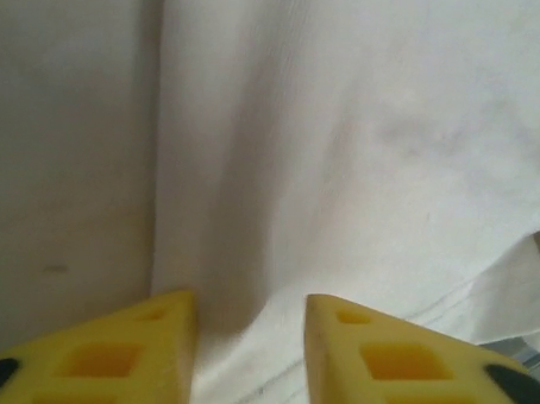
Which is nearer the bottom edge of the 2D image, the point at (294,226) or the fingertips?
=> The fingertips are nearer the bottom of the 2D image than the point at (294,226).
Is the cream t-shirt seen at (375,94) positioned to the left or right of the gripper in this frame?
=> It's right for the cream t-shirt seen at (375,94).
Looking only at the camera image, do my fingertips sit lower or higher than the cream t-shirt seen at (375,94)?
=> The fingertips are lower in the camera image.
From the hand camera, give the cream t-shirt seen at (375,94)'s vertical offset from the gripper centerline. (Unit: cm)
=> Roughly 3.8 centimeters up.
